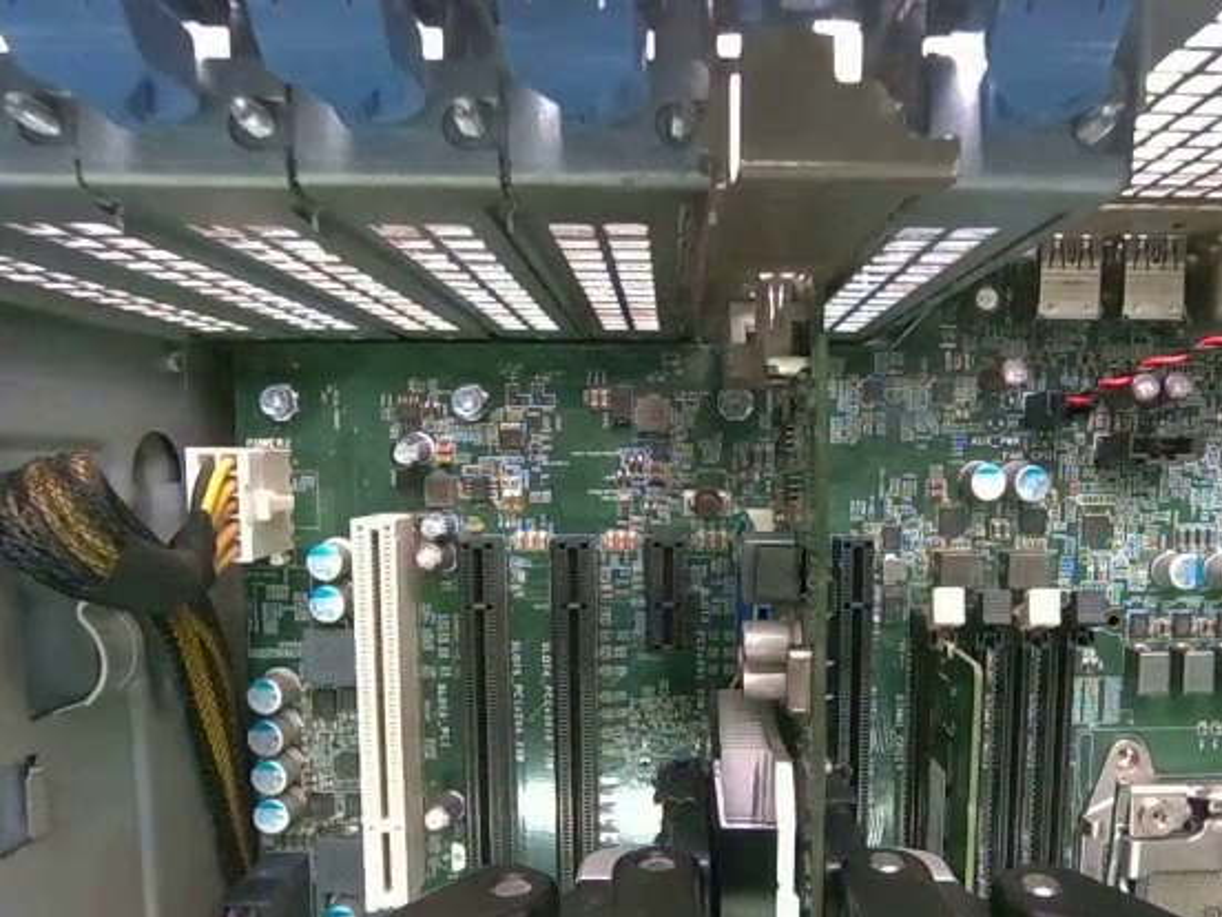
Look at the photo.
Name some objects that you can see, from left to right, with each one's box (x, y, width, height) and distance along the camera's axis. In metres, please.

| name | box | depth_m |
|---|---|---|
| white power connector | [184, 447, 110, 118] | 0.177 |
| cylindrical capacitor | [246, 667, 57, 48] | 0.189 |
| cylindrical capacitor | [246, 709, 57, 49] | 0.190 |
| cylindrical capacitor | [250, 749, 56, 48] | 0.190 |
| cylindrical capacitor | [252, 786, 56, 49] | 0.191 |
| cylindrical capacitor | [306, 536, 44, 47] | 0.186 |
| cylindrical capacitor | [308, 583, 44, 42] | 0.187 |
| white PCI slot | [350, 514, 75, 396] | 0.182 |
| cylindrical capacitor | [392, 432, 44, 38] | 0.183 |
| cylindrical capacitor | [414, 543, 42, 31] | 0.184 |
| cylindrical capacitor | [423, 791, 42, 42] | 0.191 |
| black PCIe slot | [458, 536, 58, 330] | 0.198 |
| black PCIe slot | [551, 536, 49, 350] | 0.194 |
| black PCIe slot | [828, 536, 49, 288] | 0.195 |
| cylindrical capacitor | [961, 461, 46, 42] | 0.191 |
| cylindrical capacitor | [1005, 461, 47, 44] | 0.192 |
| cylindrical capacitor | [1149, 549, 53, 42] | 0.192 |

